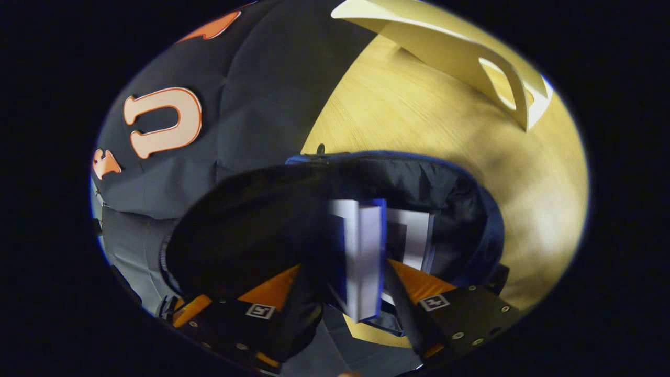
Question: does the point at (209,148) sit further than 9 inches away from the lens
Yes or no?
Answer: yes

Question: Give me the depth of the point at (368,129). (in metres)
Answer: 0.308 metres

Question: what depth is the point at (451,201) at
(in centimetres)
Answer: 14.9 centimetres

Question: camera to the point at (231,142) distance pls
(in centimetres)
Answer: 45.0 centimetres

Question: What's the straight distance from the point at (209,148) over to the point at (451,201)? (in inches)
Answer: 25.4 inches

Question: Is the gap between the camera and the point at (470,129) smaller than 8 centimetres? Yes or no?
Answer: no

